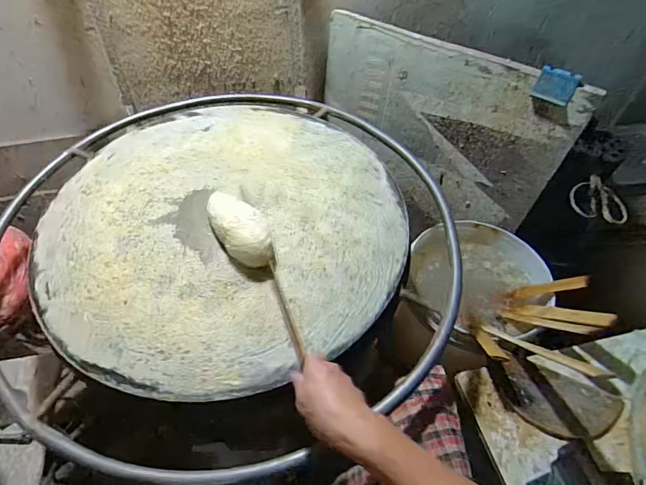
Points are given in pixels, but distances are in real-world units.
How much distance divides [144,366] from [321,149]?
20.47 inches

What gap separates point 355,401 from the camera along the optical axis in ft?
1.405

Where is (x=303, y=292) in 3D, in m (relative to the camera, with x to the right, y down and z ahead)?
(-0.031, 0.075, 0.591)

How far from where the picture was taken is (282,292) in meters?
0.590

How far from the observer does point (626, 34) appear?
1.296m

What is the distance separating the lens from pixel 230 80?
1040 millimetres

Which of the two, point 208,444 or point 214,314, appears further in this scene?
point 208,444

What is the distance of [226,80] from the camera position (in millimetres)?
1037

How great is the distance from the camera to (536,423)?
656 millimetres

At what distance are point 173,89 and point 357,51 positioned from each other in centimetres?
48.8

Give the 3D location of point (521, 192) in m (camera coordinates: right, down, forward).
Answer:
(0.451, -0.113, 0.947)

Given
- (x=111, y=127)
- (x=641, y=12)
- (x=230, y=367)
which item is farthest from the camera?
(x=641, y=12)

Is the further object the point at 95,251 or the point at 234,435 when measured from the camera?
the point at 234,435

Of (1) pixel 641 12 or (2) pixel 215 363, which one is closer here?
(2) pixel 215 363

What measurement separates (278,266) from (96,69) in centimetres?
76.9

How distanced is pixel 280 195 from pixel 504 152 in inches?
21.52

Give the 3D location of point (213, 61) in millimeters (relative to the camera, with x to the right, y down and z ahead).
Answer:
(-286, -467, 993)

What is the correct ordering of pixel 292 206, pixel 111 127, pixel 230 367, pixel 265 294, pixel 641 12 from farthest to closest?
pixel 641 12 → pixel 111 127 → pixel 292 206 → pixel 265 294 → pixel 230 367

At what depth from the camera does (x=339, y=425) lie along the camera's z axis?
403 millimetres

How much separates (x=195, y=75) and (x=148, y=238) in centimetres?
56.4

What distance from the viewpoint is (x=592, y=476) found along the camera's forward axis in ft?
2.048

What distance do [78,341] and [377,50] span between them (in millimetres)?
872

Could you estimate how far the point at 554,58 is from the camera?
123.4 cm
